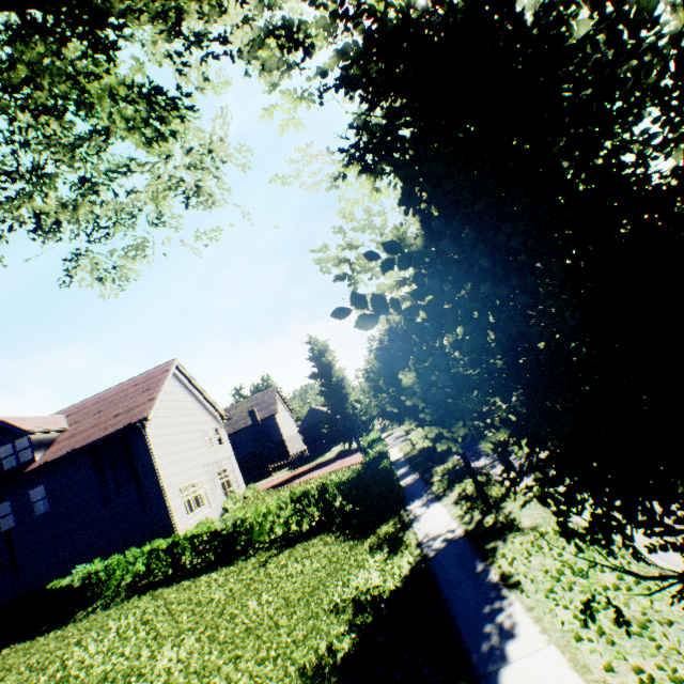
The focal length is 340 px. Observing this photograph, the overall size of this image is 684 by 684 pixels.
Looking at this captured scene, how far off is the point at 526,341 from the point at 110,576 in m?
18.1

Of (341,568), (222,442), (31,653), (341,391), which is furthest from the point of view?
(341,391)

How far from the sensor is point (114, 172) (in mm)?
7023

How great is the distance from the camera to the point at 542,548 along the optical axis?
21.6 ft

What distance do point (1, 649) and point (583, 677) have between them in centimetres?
1982

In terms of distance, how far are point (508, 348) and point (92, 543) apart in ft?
76.9

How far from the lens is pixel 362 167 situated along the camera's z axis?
2.97m

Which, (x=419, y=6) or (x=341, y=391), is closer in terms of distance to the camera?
(x=419, y=6)

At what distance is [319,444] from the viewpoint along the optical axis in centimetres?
4238

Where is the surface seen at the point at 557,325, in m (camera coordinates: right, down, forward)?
(1.36, -0.10, 2.17)

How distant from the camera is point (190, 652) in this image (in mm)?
7598

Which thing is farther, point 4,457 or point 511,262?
point 4,457

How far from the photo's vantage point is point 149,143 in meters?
5.17

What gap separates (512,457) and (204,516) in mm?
17644

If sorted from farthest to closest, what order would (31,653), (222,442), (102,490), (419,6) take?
(222,442) → (102,490) → (31,653) → (419,6)

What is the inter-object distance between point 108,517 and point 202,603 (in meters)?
11.7

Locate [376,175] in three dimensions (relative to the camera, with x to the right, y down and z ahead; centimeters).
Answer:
(31, -148, 304)

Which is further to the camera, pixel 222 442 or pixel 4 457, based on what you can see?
pixel 222 442

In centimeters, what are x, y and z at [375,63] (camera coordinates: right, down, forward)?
(24, -198, 244)

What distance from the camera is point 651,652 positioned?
3838mm

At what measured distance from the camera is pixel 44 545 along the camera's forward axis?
59.3 ft

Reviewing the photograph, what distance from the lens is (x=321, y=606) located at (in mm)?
7770

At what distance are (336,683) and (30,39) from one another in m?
9.36
